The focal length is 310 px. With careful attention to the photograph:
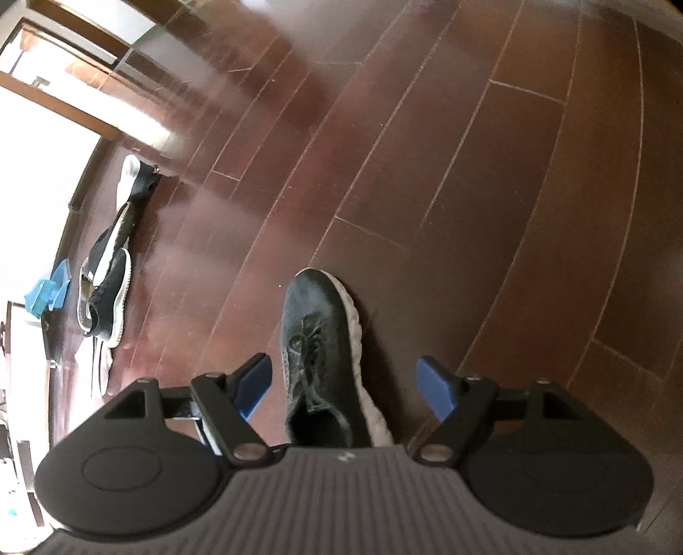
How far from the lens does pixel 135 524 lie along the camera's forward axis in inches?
1.31

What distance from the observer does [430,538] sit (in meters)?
0.036

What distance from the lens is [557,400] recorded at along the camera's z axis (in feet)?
0.240

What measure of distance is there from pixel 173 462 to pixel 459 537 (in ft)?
0.172

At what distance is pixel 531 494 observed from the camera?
0.040 metres

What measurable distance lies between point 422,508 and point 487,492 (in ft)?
0.040

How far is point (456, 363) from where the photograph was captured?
260 millimetres

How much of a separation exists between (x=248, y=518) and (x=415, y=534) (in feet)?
0.086

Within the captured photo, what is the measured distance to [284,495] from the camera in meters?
0.046

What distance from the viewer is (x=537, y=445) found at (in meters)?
0.052

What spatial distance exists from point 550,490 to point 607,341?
24.5 cm

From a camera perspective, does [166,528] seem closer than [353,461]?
Yes

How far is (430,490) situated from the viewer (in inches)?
1.81

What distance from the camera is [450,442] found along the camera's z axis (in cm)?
6.0

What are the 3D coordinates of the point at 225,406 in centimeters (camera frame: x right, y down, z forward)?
(-3.0, 3.1, 7.8)

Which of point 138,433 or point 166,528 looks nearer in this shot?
point 166,528

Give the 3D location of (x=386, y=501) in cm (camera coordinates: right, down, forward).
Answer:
(0.8, 3.5, 4.4)

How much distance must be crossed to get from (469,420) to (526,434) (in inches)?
0.61

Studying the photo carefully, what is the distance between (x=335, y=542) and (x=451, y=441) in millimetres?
35

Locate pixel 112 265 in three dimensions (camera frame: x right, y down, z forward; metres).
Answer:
(-0.541, -0.062, 0.633)

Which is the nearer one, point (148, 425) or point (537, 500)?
point (537, 500)
